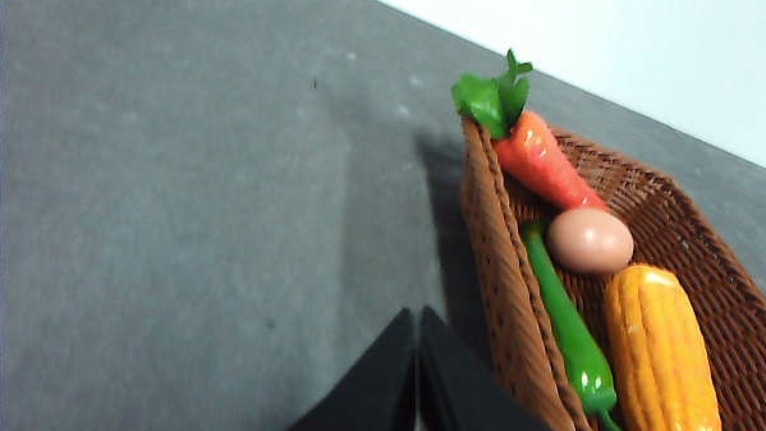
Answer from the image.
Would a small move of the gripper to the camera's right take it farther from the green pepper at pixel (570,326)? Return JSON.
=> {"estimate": "no"}
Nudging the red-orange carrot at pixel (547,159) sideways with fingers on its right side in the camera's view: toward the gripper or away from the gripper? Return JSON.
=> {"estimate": "toward the gripper"}
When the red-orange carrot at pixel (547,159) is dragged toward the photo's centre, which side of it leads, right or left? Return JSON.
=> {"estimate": "left"}
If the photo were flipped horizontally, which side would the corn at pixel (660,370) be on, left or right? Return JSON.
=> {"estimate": "left"}
